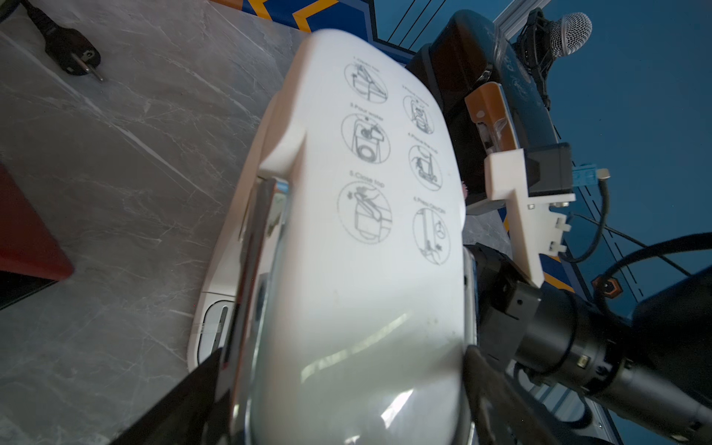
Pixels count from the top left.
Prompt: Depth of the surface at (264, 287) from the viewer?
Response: 6.7 cm

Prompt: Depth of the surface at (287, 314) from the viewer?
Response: 6.7 cm

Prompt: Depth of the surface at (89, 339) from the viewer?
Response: 20.8 cm

